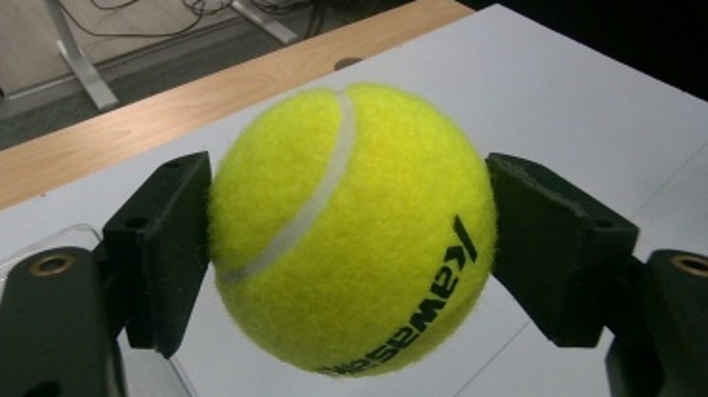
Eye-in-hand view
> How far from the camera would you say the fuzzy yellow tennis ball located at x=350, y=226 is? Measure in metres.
approximately 0.08 m
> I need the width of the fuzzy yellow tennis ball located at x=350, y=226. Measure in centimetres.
approximately 6 cm
